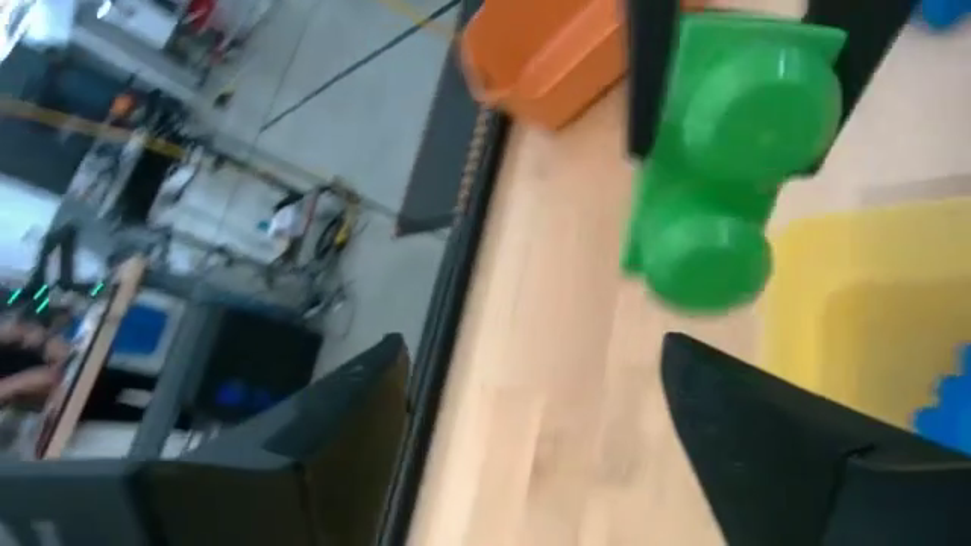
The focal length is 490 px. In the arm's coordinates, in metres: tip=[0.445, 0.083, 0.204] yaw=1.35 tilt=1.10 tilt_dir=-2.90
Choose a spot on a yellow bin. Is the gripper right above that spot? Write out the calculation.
Yellow bin: pixel (868, 293)
Spot straight below the gripper: (786, 489)
Error right in the image ≈ 0.065 m
Error up in the image ≈ 0.084 m
Image right, in the arm's axes = (cos(yaw), sin(yaw)) = (cos(1.35), sin(1.35)) = (0.219, 0.976)
Image up, in the arm's axes = (-sin(yaw), cos(yaw)) = (-0.976, 0.219)
Move = error right × image right + error up × image up = 0.065 × (0.219, 0.976) + 0.084 × (-0.976, 0.219) = (-0.068, 0.082) m
Goal = tip + move = (0.445, 0.083) + (-0.068, 0.082) = (0.377, 0.165) m
Length of the move = √((-0.068)² + 0.082²) = 0.107 m
Lined up (within 0.02 m)? 0.107 ≥ 0.02, so no
